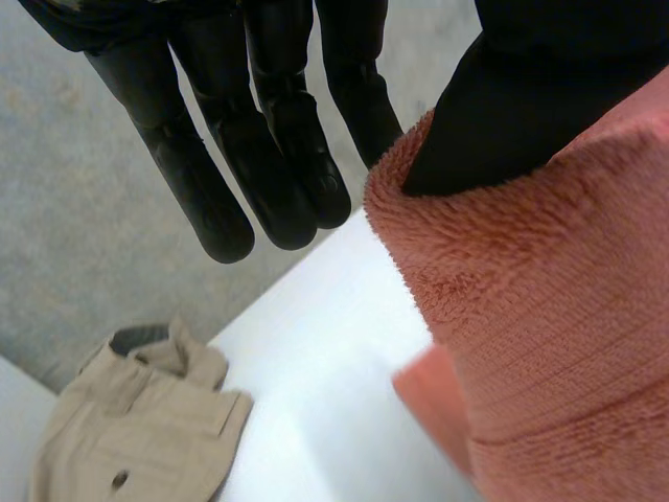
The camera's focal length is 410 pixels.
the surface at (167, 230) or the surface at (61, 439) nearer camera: the surface at (61, 439)
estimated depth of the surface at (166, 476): 15 inches
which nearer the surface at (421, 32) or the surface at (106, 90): the surface at (106, 90)
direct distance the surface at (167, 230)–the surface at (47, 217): 6 inches
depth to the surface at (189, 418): 18 inches
